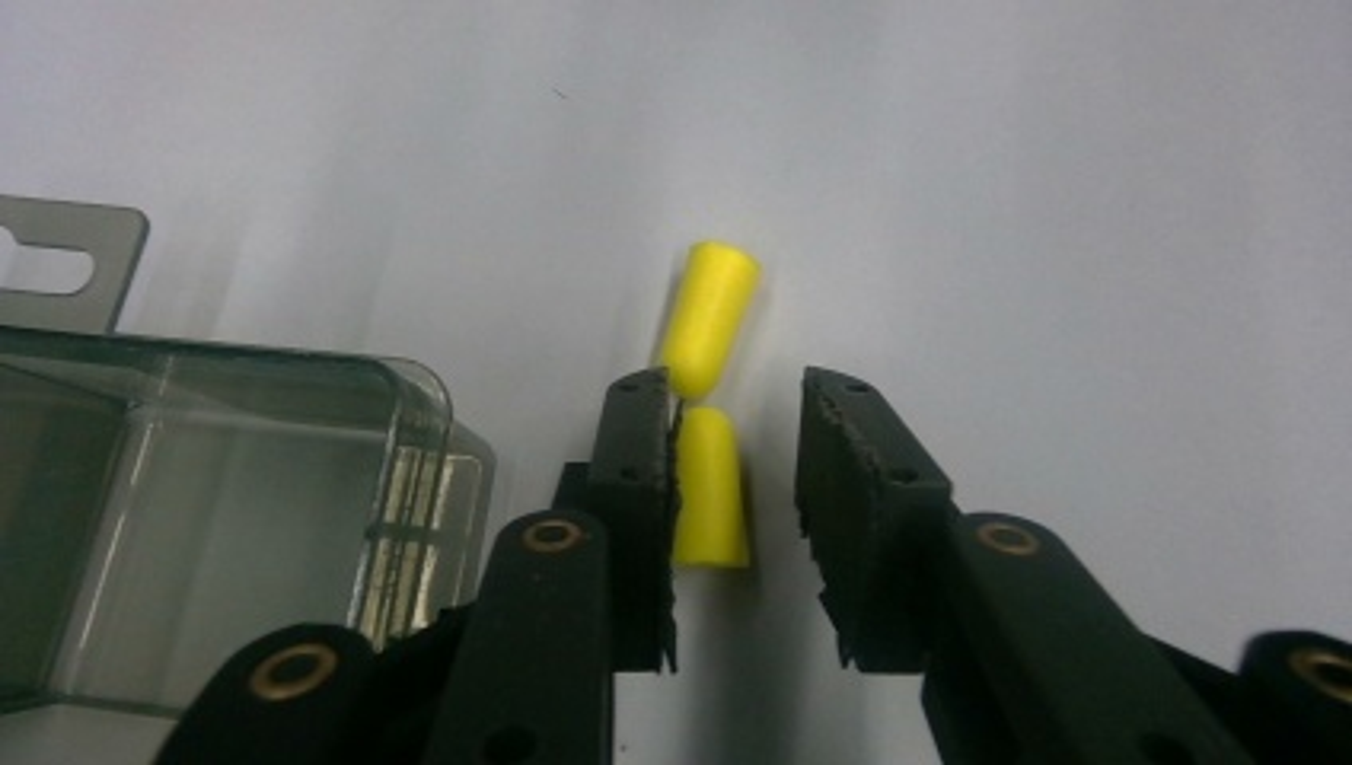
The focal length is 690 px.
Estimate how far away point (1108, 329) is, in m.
0.119
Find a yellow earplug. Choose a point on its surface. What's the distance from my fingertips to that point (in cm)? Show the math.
Where the fingertips would meet: at (735, 428), depth ~ 11.4 cm
Yellow earplug: at (719, 278), depth ~ 11.1 cm
Ahead = object depth - fingertip depth = 11.1 - 11.4 = -0.3 cm
Right of the fingertips ~ -0.3 cm
Down from the fingertips ~ -2.4 cm
Straight-line distance = sqrt(ahead**2 + right**2 + down**2) = sqrt((-0.3)**2 + (-0.3)**2 + (-2.4)**2) = 2.4 cm
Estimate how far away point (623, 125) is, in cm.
13.3
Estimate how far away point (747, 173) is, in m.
0.129
